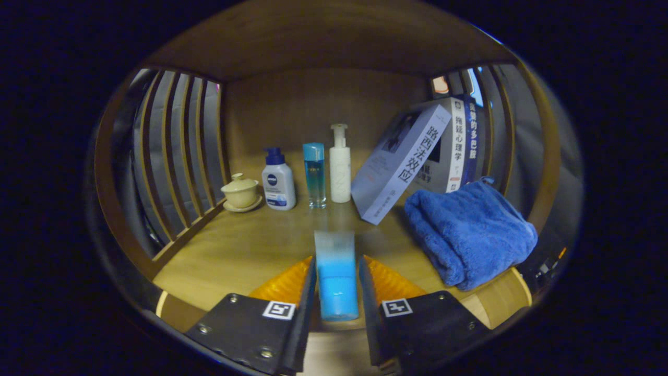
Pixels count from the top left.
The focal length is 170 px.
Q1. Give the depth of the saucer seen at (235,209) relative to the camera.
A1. Approx. 32.2 cm

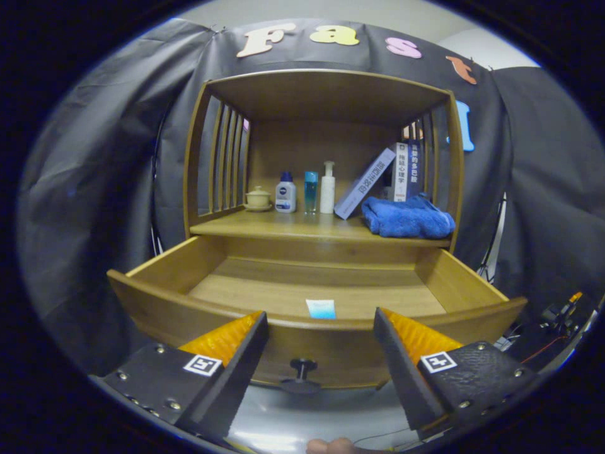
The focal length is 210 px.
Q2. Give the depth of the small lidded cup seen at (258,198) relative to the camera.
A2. Approx. 63.7 cm

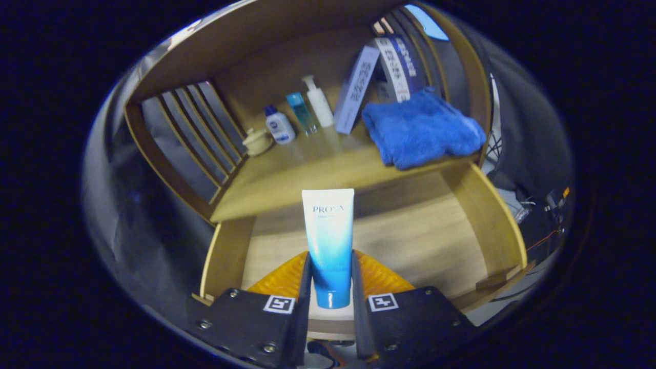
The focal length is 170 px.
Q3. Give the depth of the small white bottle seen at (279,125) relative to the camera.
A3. Approx. 42.2 cm

